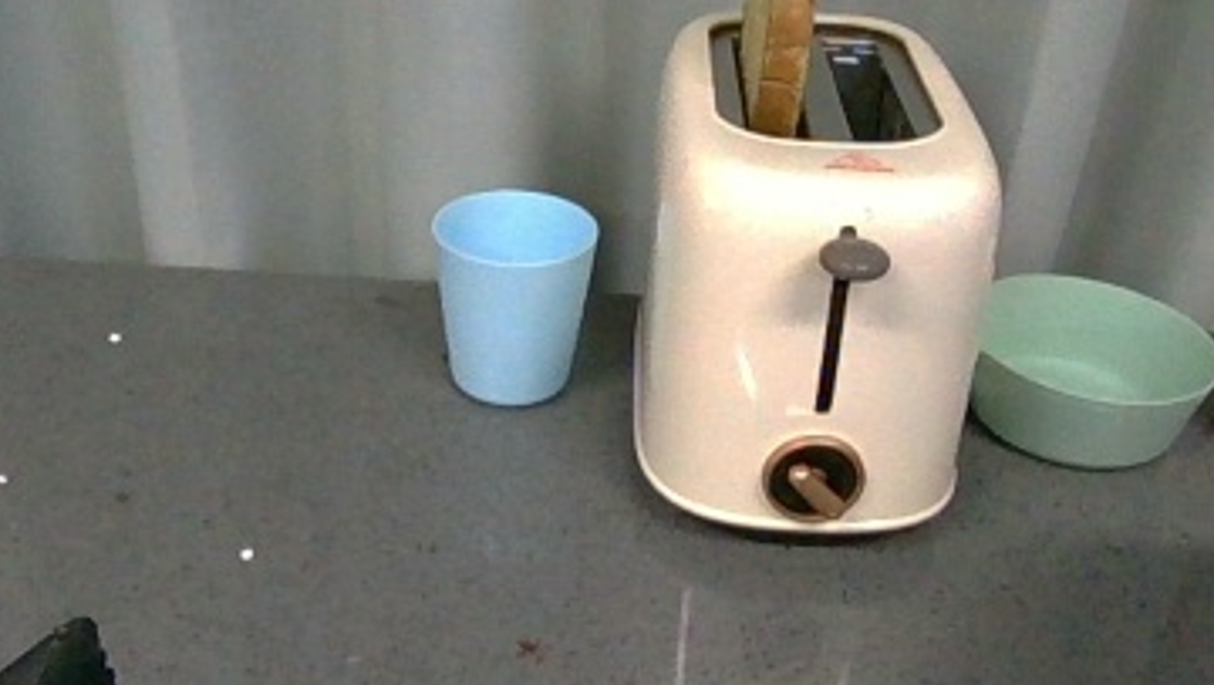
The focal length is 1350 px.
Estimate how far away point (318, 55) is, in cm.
71.2
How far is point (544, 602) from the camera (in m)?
0.52
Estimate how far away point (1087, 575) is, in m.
0.55
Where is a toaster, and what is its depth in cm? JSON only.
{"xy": [817, 258], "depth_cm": 48.1}
